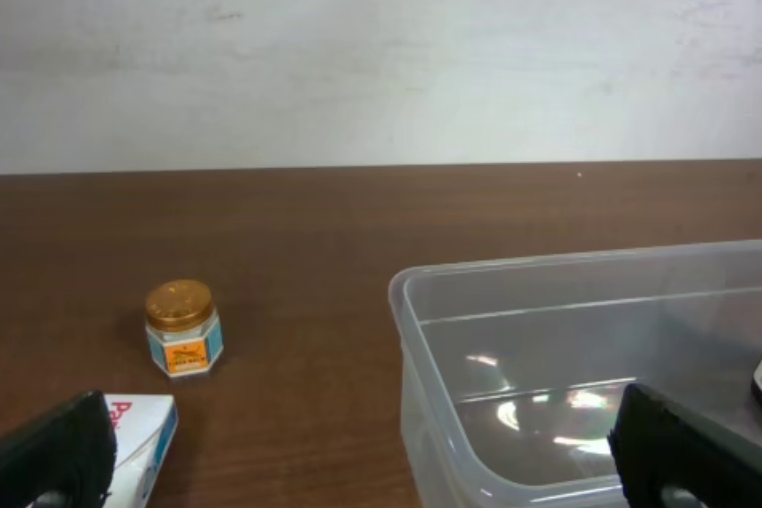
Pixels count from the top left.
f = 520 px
- the small jar at column 184, row 326 grasp width (centimeters): 4.2
- distance from the small jar at column 184, row 326 to the container at column 532, row 333 (centimeters): 20.3
